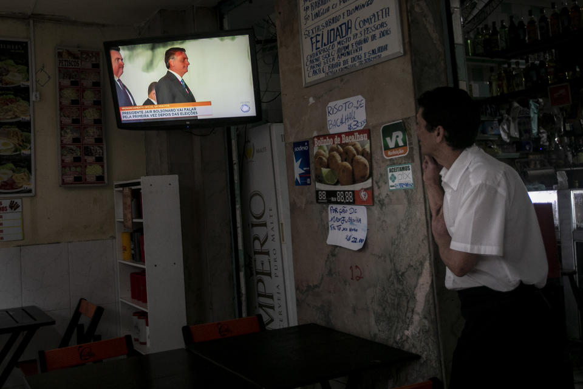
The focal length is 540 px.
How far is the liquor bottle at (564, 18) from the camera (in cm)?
464.5
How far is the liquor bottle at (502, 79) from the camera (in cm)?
522.7
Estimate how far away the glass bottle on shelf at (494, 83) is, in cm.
527.7
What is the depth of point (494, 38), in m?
5.16
